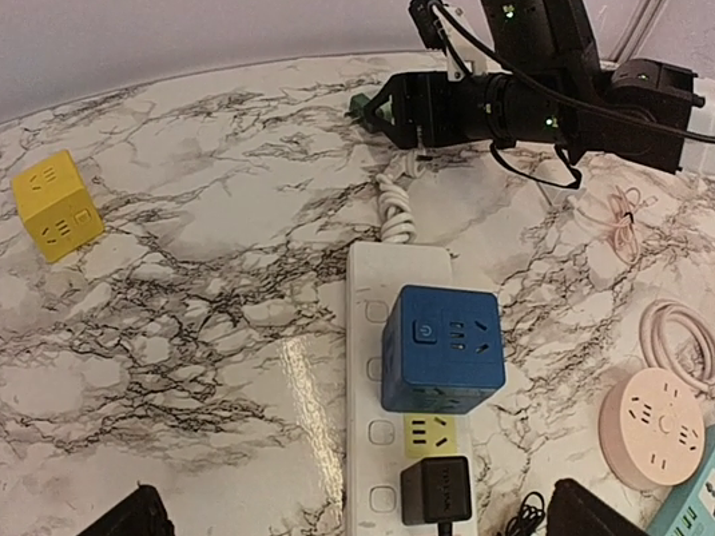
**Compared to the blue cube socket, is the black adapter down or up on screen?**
down

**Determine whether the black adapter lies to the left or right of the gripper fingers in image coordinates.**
right

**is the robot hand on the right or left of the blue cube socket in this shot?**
left

